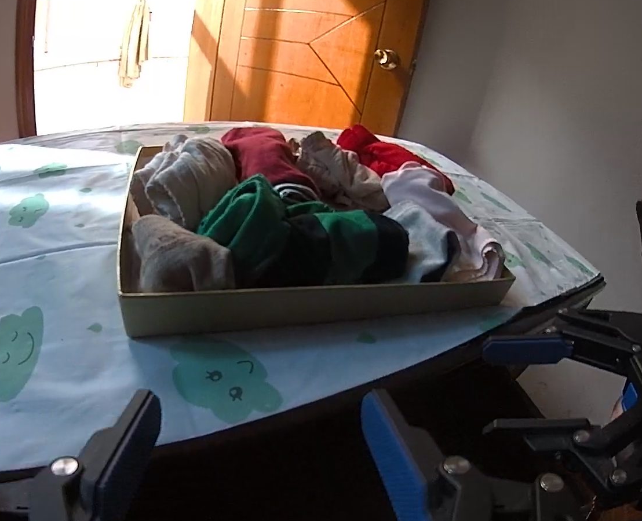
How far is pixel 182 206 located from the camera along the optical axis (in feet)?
0.77

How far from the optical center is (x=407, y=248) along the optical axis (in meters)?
0.25

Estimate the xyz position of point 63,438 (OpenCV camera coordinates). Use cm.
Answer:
(-10.8, 7.5, 10.9)

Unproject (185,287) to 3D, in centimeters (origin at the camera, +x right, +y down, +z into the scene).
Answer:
(-6.9, 1.3, 17.3)

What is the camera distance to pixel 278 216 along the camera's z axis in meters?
0.21

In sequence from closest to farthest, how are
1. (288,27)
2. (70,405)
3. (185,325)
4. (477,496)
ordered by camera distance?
(477,496)
(70,405)
(185,325)
(288,27)

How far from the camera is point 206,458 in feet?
0.45

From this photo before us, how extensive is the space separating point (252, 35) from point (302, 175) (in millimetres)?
1579

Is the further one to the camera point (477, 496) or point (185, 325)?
point (185, 325)

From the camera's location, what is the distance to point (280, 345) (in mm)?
192

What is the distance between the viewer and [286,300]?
0.626 ft

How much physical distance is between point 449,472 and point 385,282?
179 mm

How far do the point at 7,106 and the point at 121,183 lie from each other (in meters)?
0.84

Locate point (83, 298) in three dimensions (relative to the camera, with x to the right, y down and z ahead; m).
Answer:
(-0.145, 0.021, 0.185)

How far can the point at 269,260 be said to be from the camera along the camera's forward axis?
0.667ft

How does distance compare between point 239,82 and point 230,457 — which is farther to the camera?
point 239,82

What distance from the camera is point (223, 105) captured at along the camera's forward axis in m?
1.73

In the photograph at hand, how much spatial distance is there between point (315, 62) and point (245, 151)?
4.012 feet

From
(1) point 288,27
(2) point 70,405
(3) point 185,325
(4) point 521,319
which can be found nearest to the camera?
(2) point 70,405

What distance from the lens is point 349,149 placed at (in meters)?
0.42

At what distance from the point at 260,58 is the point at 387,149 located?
1.41 m

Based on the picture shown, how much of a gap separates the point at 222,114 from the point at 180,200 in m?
1.74

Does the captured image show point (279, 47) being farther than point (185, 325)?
Yes
